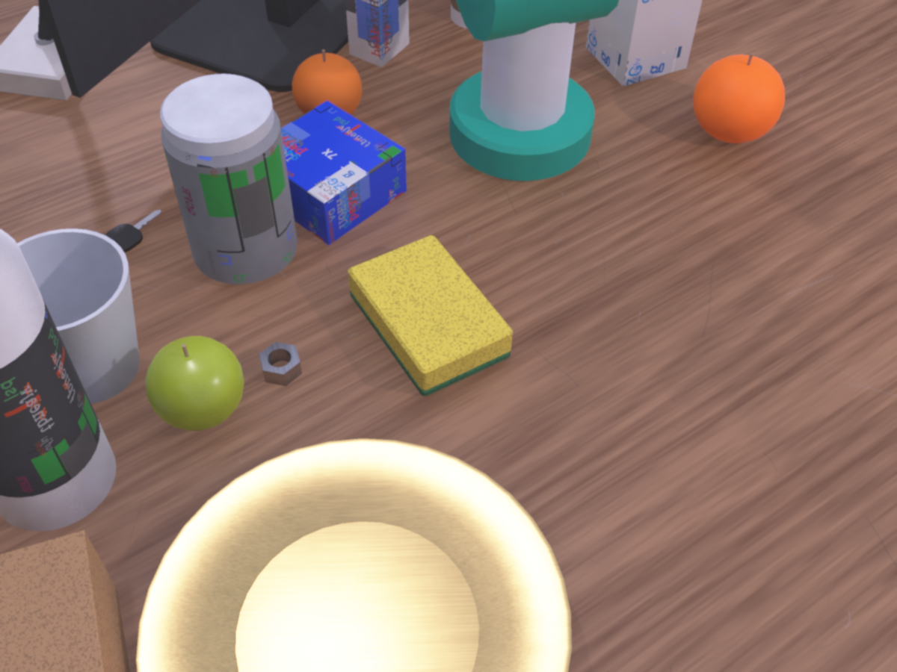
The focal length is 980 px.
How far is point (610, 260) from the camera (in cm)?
75.1
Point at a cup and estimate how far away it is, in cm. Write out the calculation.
Location: (78, 292)
Opposite edges: (62, 229), (131, 381)
Size in pixels = √((131 - 62)² + (381 - 229)²) = 167 px
Real size ≈ 10.9 cm
Distance from the camera = focal length · real size / size in pixels = 980 · 10.9 / 167 = 64.0 cm
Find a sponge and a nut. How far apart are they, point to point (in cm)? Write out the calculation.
Sponge: pixel (430, 314), depth ≈ 67.6 cm
Nut: pixel (280, 355), depth ≈ 68.0 cm
Difference in the image plane ≈ 10.8 cm
Depth difference = 68.0 - 67.6 = 0.4 cm
Total distance = √(difference in the image plane² + depth difference²) = √(10.8² + 0.4²) = 10.8 cm
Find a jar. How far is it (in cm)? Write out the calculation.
Location: (229, 177)
Opposite edges: (211, 74), (244, 283)
Size in pixels = √((244 - 211)² + (283 - 74)²) = 212 px
Real size ≈ 14.9 cm
Distance from the camera = focal length · real size / size in pixels = 980 · 14.9 / 212 = 68.9 cm
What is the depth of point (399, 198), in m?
0.794
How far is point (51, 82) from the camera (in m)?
0.855
